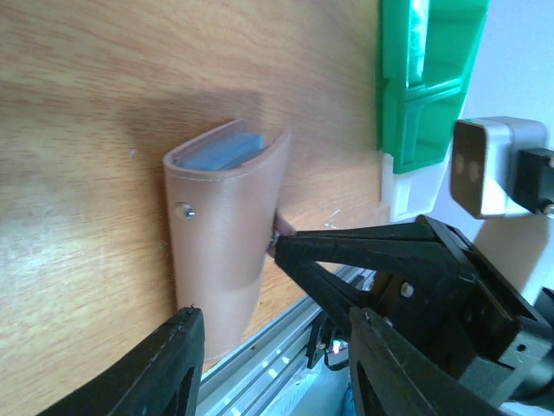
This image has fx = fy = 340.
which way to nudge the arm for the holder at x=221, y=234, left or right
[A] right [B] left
B
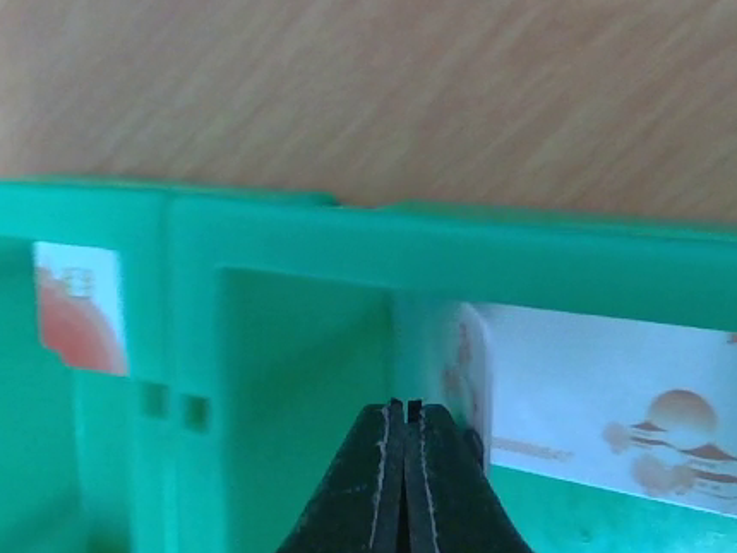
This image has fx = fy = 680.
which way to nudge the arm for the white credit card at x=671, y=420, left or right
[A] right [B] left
A
